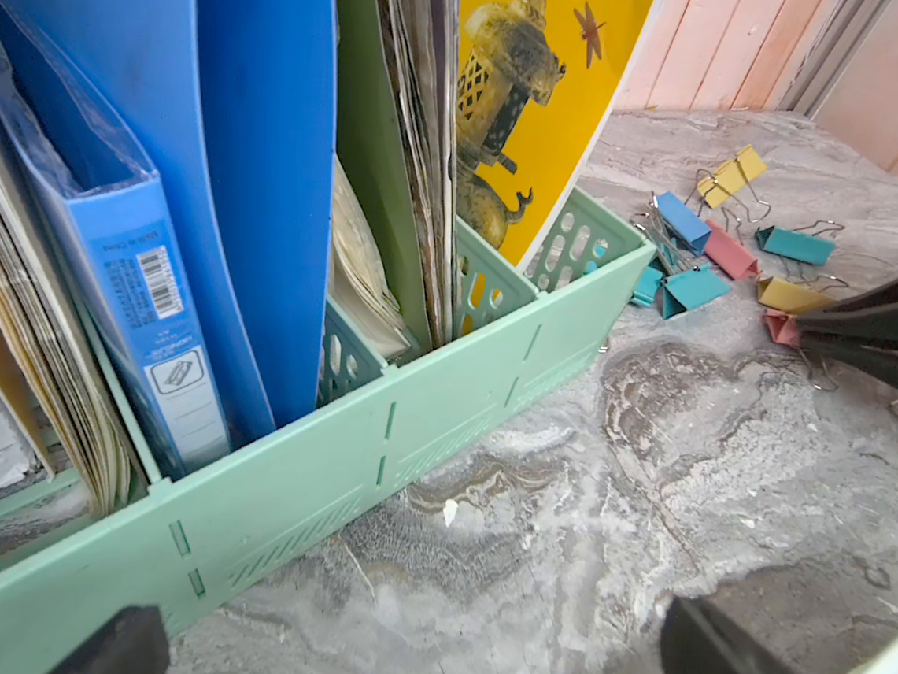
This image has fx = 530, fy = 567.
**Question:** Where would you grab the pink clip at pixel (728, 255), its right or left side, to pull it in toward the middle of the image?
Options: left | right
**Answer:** left

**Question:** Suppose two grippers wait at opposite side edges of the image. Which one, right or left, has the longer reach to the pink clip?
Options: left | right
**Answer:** left

